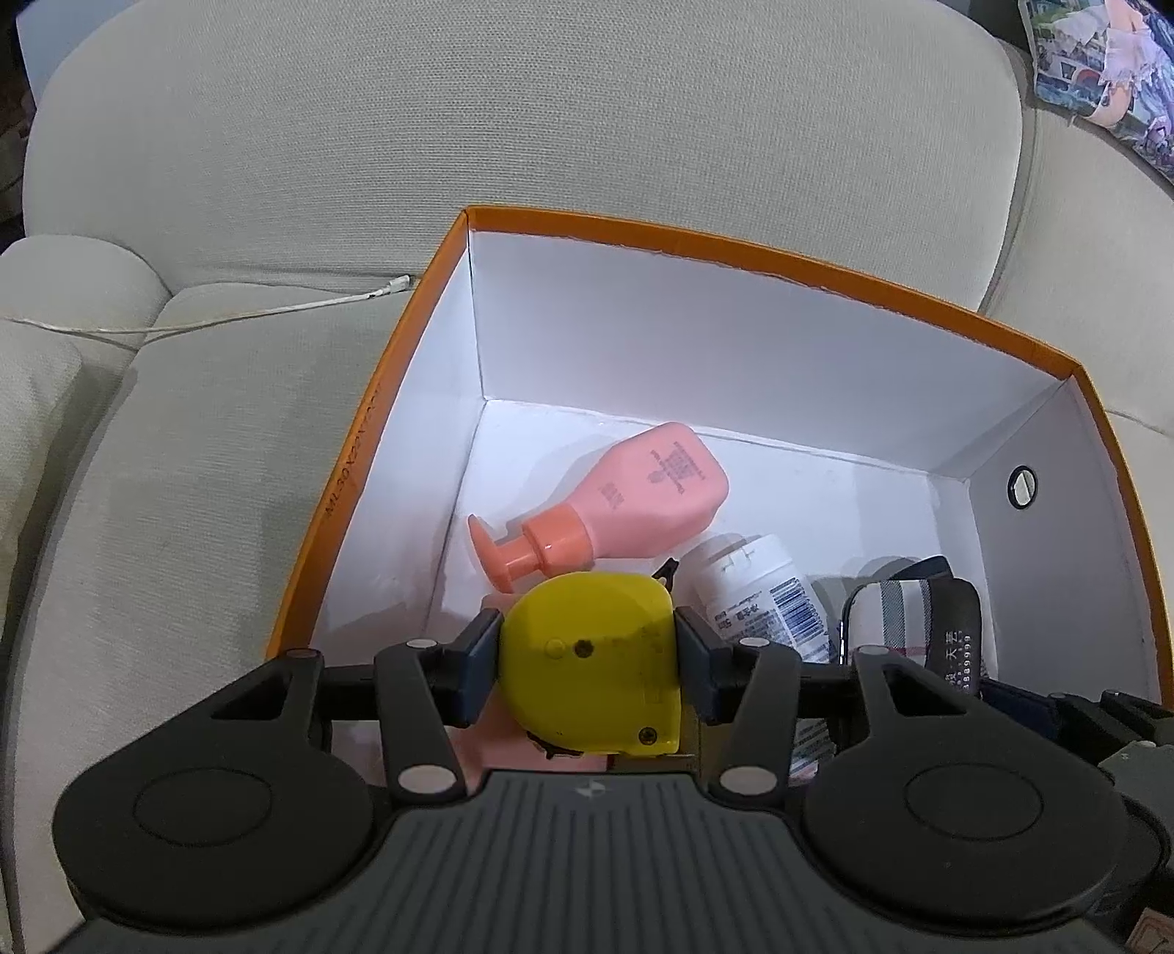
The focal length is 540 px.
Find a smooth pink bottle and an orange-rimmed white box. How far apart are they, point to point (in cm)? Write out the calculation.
Smooth pink bottle: at (658, 488), depth ~ 20.8 cm
Orange-rimmed white box: at (870, 419), depth ~ 24.5 cm
Difference in the image plane ~ 11.9 cm
Depth difference = 24.5 - 20.8 = 3.7 cm
Total distance = sqrt(difference in the image plane**2 + depth difference**2) = sqrt(11.9**2 + 3.7**2) = 12.5 cm
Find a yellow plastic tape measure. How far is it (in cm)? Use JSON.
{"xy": [588, 643], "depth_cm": 12.5}
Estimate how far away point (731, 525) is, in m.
0.25
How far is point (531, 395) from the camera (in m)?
0.27
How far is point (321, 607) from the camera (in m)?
0.12
